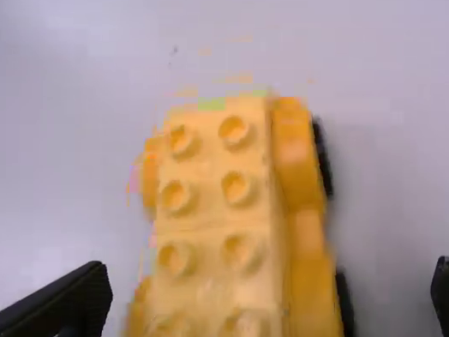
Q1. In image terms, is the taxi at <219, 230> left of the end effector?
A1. Yep

